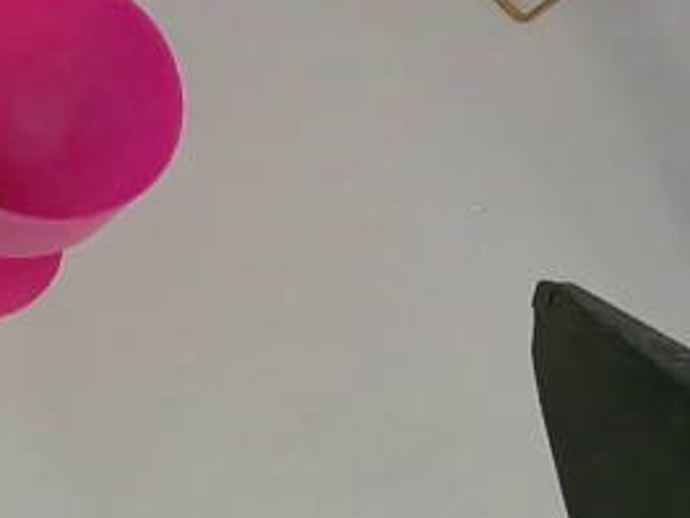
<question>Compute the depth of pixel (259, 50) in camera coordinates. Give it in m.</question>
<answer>0.514 m.</answer>
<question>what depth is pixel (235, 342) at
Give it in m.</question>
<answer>0.469 m.</answer>
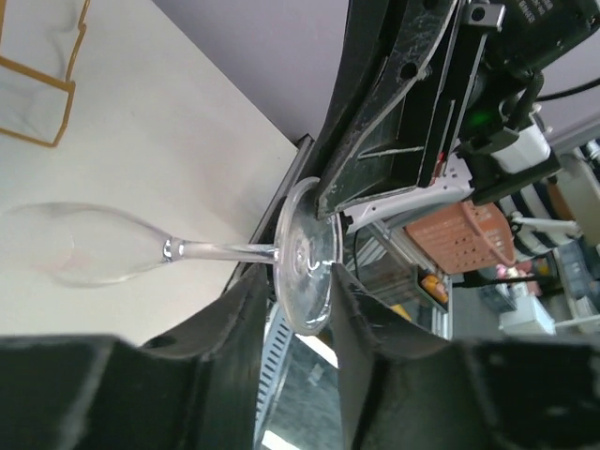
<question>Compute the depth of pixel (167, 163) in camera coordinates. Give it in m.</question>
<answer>0.535 m.</answer>
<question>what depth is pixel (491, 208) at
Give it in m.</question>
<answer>1.008 m.</answer>
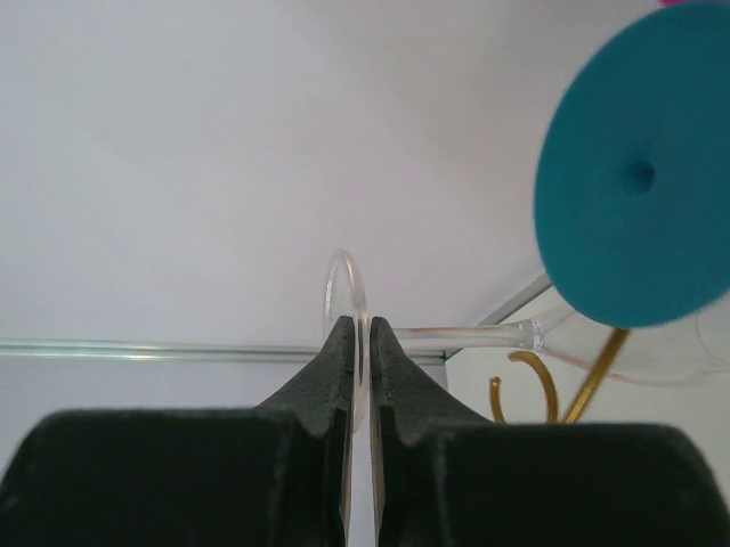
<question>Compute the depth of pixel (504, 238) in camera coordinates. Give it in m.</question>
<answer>0.595 m.</answer>
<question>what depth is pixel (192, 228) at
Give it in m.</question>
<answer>0.529 m.</answer>
